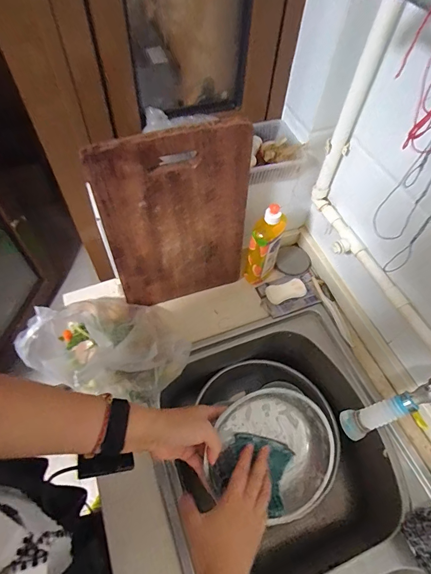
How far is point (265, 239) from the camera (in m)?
0.691
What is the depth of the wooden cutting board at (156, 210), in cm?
63.4
